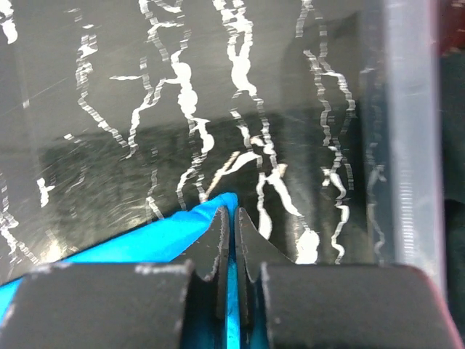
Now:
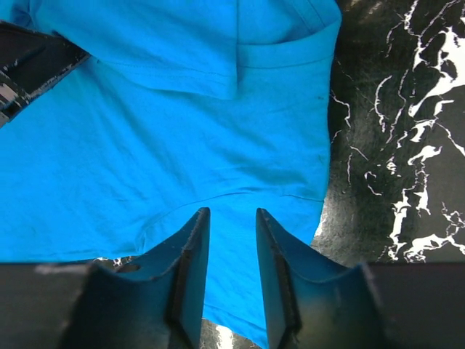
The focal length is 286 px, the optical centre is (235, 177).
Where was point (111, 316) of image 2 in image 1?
on the gripper
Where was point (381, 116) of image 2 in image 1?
out of view
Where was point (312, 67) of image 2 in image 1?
out of view
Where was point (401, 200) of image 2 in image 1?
out of view
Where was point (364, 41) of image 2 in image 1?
out of view
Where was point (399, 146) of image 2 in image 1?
out of view
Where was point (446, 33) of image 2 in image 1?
out of view
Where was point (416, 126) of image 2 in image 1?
out of view
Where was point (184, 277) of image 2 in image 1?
on the gripper
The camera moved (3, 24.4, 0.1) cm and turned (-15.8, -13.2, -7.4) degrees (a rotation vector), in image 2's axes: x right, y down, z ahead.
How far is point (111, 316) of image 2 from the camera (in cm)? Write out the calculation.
Match in image 1: it moves with the camera, so can't triangulate
Estimated depth: about 4.0 cm
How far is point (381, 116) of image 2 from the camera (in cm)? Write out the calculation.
Match in image 1: out of view, so can't triangulate
Estimated depth: about 21.3 cm
